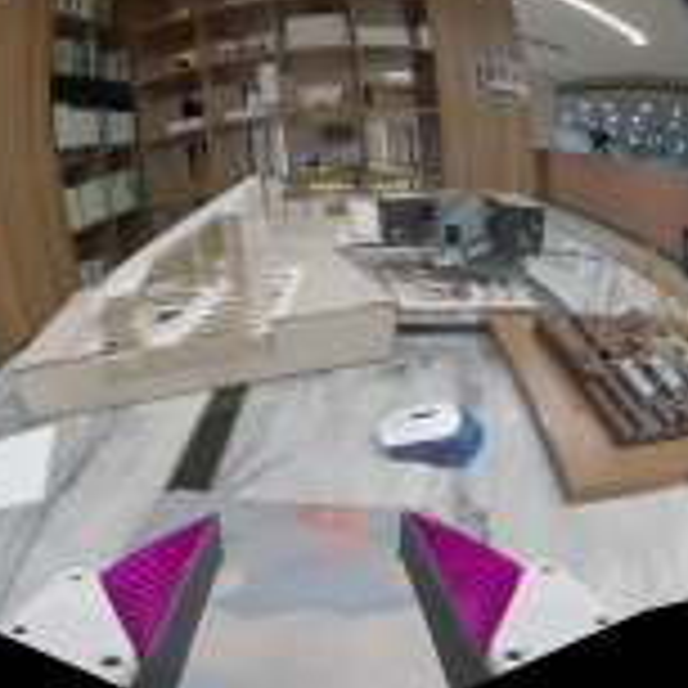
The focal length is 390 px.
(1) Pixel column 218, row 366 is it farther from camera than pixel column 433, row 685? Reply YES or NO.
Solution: YES
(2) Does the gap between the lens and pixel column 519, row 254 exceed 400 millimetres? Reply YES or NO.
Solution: YES
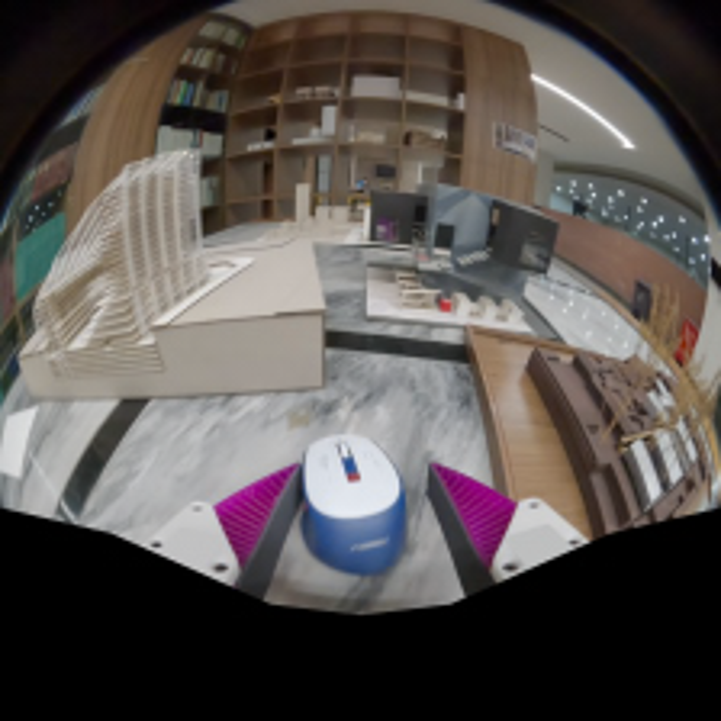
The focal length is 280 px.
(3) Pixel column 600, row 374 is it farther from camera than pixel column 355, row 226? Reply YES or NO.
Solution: NO
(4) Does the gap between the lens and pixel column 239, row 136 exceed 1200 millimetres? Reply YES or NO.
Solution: YES
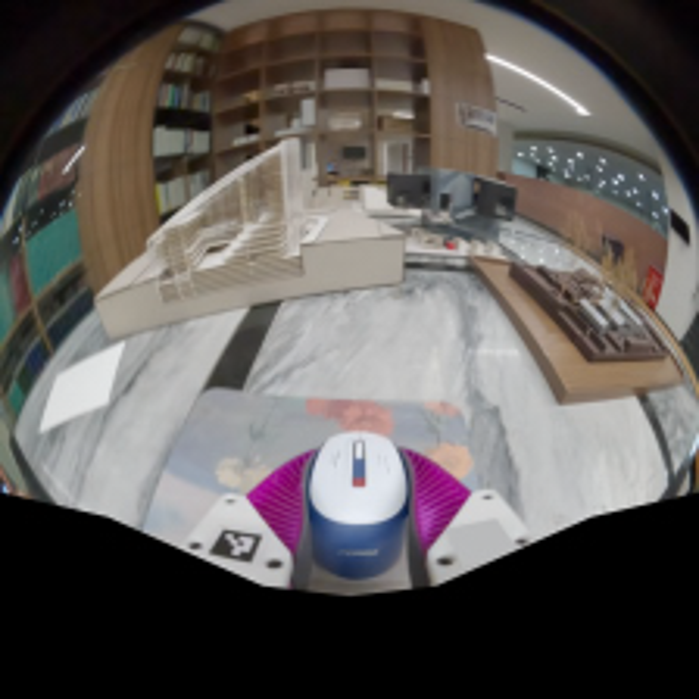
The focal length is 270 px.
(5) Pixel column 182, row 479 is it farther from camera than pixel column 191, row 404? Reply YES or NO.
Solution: NO
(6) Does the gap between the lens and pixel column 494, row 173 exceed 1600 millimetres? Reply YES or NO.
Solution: YES
